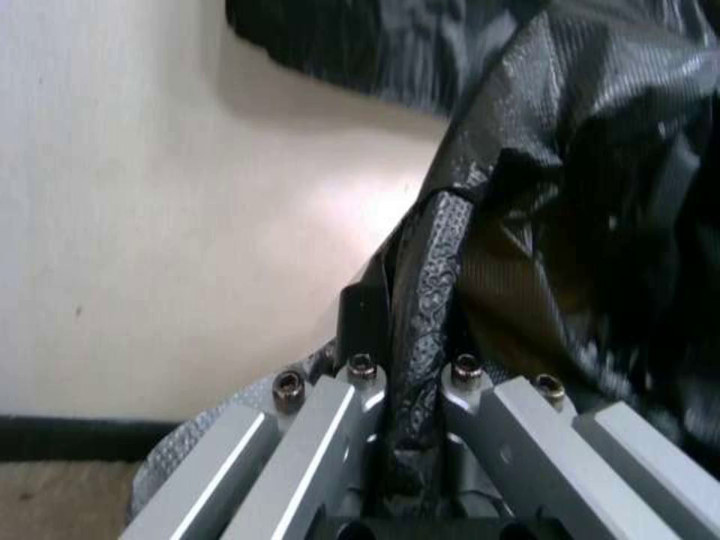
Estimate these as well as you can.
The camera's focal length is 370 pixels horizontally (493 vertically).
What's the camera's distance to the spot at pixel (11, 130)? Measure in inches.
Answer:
9.9
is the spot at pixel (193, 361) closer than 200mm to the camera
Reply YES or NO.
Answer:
NO
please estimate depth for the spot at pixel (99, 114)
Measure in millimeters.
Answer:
262
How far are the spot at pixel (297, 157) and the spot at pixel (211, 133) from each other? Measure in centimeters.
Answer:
6.9
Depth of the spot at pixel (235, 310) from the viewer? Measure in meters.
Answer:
0.369
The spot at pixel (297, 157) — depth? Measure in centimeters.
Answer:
31.6
